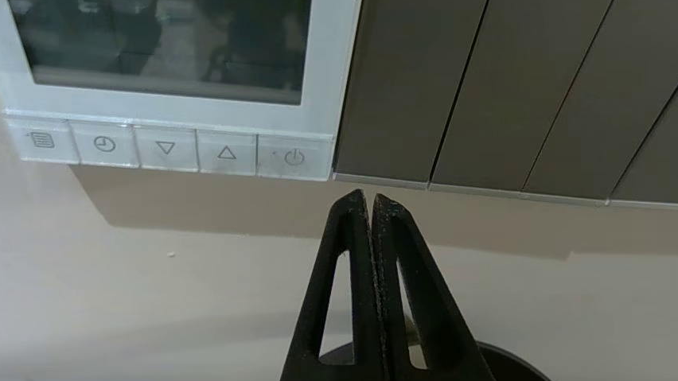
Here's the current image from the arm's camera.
- Please tell me the depth of the white wall control panel near (337, 29) as seen from the camera.
- 4.7 inches
- I'd like the distance from the camera to point (213, 59).
- 4.8 inches
- which one closer to camera, point (471, 271) or point (632, 46)?
- point (632, 46)
- Give a pixel on the power key, and its distance along the optical axis in inches.
- (293, 157), 5.6 inches
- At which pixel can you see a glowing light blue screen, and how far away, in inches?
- I'd need a view that shows the glowing light blue screen, and this one doesn't.
